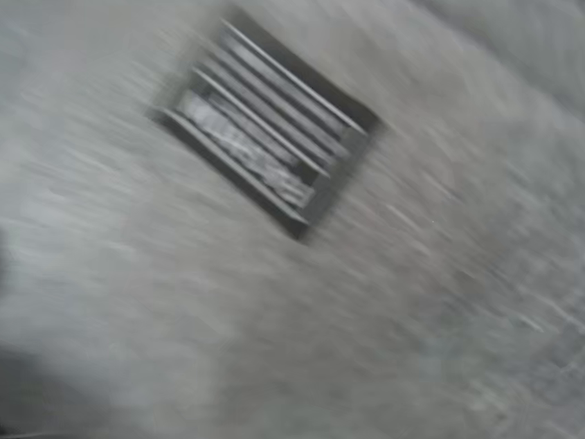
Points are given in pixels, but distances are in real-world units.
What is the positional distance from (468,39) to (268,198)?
3.14 inches

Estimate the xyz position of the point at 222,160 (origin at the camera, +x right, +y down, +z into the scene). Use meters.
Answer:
(-0.023, -0.017, 0.160)

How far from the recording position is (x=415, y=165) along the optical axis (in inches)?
5.85

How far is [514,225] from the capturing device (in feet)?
0.451

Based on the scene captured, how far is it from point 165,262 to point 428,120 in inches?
3.78

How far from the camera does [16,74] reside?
0.184 metres

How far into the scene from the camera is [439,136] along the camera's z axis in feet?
0.487

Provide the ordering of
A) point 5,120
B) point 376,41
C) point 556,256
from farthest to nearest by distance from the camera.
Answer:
point 5,120
point 376,41
point 556,256

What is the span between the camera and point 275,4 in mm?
166

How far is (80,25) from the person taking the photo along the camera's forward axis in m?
0.181

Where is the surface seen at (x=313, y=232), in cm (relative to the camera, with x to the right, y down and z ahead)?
(0.7, 0.4, 15.1)

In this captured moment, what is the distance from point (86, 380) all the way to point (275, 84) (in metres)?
0.110

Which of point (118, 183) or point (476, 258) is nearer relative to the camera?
point (476, 258)

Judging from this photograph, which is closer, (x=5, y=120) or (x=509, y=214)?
(x=509, y=214)

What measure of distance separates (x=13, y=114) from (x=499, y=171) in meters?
0.171

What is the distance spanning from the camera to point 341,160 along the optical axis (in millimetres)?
153

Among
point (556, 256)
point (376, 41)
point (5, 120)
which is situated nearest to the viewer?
point (556, 256)

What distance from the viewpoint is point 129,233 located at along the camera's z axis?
0.160 metres

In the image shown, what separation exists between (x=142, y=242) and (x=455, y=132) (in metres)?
0.107

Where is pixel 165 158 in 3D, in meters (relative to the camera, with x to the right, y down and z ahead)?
(-0.043, -0.018, 0.163)

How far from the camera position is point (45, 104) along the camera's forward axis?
178 mm

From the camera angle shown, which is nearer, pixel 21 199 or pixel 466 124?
pixel 466 124

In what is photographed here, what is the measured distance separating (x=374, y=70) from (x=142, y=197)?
8.7 centimetres
